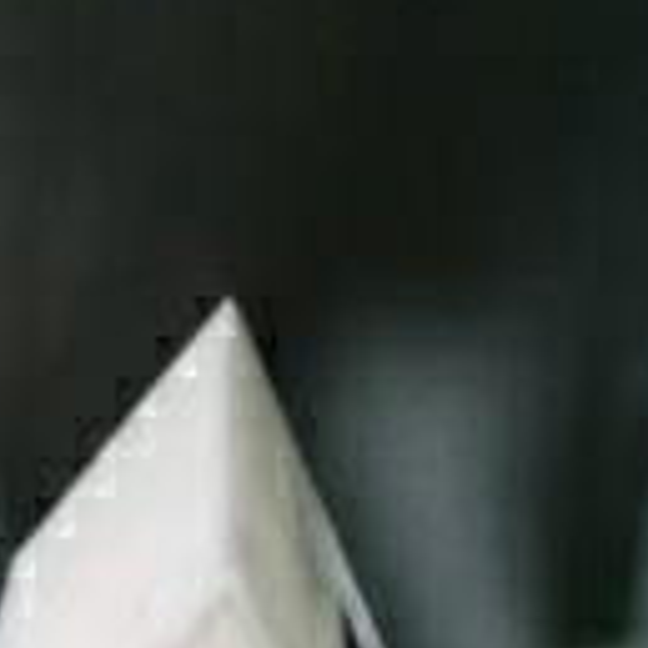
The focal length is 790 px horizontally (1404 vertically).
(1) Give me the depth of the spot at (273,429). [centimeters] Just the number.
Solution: 7.9
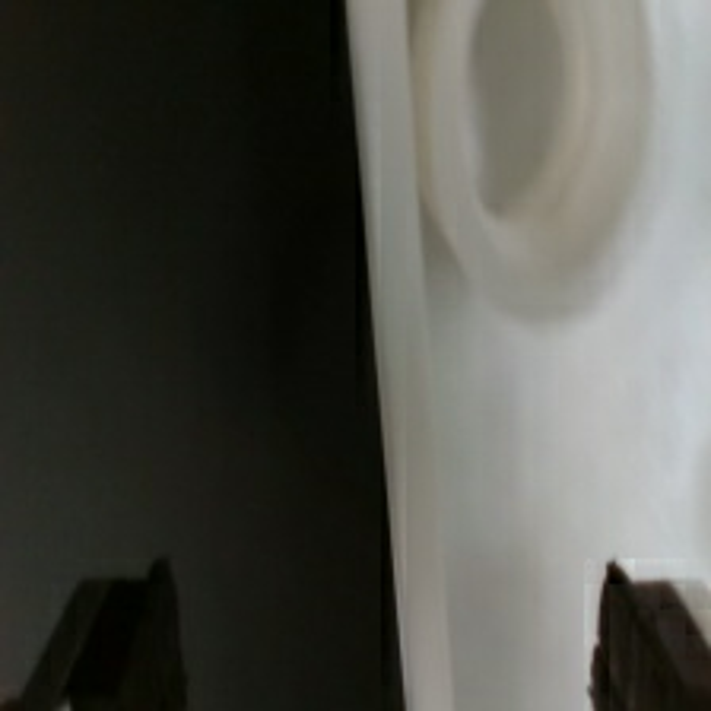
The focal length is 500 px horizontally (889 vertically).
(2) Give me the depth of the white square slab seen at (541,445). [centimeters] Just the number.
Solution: 10.7
